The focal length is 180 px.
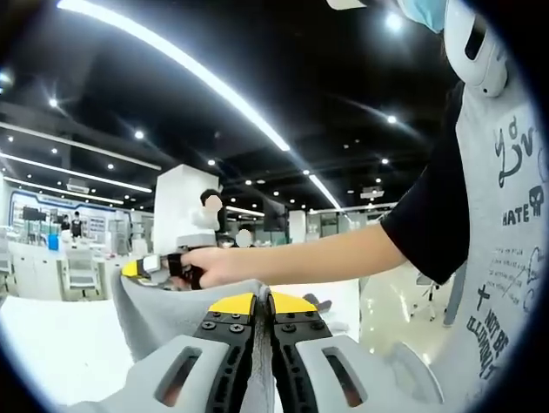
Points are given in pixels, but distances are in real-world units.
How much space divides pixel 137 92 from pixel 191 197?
2326 millimetres

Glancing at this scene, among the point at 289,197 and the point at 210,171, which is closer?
the point at 210,171

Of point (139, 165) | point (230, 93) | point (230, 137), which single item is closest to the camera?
point (230, 93)

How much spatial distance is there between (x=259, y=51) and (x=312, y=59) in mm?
596

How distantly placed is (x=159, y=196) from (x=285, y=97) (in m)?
3.423

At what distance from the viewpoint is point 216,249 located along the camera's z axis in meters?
0.242

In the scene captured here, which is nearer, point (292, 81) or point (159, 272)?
point (159, 272)

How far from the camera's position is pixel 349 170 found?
424.5cm

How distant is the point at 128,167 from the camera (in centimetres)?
348.9

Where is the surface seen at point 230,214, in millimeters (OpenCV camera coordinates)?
(-1292, 244, 5387)

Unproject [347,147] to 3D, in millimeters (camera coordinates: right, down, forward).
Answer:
(1458, -1169, 3349)

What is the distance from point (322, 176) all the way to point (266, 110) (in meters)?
2.612

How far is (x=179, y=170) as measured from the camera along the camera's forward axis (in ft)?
11.413

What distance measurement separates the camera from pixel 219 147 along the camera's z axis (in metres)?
3.330

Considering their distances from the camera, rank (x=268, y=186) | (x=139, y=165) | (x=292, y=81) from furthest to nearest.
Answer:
(x=268, y=186) → (x=139, y=165) → (x=292, y=81)

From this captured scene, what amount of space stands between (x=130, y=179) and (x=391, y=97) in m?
6.228

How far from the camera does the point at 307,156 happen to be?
12.162ft

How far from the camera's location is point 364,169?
4.150 meters

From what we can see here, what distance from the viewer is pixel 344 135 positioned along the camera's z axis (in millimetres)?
2984

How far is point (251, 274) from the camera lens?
224mm

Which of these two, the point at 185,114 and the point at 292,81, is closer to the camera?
the point at 292,81

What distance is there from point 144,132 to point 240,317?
360.6 cm

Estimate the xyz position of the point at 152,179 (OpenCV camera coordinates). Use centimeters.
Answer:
(-338.1, -75.3, 430.1)
